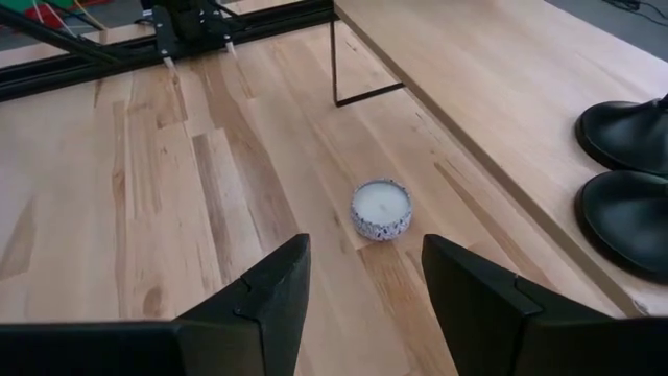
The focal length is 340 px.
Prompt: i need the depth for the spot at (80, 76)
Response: Depth: 557 millimetres.

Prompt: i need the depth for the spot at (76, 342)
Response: Depth: 34 millimetres.

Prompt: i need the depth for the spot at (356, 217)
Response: Depth: 337 millimetres.

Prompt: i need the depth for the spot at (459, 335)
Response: Depth: 82 millimetres.

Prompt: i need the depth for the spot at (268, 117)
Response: Depth: 483 millimetres.

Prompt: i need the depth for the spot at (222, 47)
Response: Depth: 606 millimetres.

